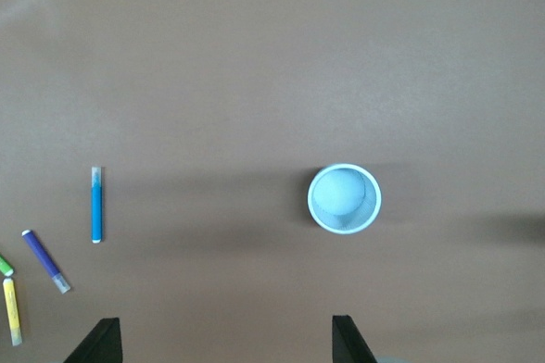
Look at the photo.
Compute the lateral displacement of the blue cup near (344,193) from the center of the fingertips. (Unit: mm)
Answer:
About 153 mm right, I think.
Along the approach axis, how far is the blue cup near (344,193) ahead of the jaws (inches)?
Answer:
Looks like 14.6 in.
